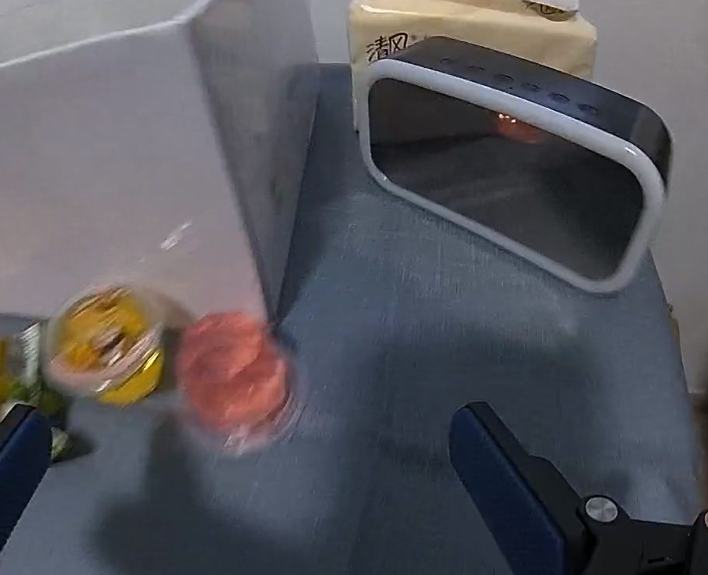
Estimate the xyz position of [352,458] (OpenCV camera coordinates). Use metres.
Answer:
(0.001, 0.054, 0.147)

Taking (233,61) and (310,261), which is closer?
(233,61)

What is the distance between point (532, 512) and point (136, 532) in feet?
0.390

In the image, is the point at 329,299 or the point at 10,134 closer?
the point at 10,134

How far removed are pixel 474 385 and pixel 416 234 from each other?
3.00 inches

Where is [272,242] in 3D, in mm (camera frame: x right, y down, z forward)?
(-29, -16, 167)

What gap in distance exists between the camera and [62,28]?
10.17 inches

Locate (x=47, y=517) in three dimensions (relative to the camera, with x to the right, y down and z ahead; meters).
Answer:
(-0.101, 0.082, 0.127)

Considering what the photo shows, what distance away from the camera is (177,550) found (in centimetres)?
12.6

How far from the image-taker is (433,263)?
200 mm

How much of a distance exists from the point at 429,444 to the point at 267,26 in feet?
0.513

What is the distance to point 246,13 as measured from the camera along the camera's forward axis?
13.0 cm

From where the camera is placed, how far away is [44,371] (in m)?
0.144

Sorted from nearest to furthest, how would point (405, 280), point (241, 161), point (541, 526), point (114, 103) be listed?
point (541, 526) < point (114, 103) < point (241, 161) < point (405, 280)

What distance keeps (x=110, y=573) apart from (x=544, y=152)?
20.4 cm

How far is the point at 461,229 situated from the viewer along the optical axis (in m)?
0.213

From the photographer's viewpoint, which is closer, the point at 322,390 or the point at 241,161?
the point at 241,161

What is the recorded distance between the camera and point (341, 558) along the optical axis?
0.126 metres

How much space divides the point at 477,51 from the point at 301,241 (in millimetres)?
116

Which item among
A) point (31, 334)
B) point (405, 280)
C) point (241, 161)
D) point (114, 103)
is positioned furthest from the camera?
point (405, 280)

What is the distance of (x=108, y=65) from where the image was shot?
9.4cm

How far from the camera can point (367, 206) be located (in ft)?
0.739

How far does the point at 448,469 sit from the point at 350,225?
0.384ft
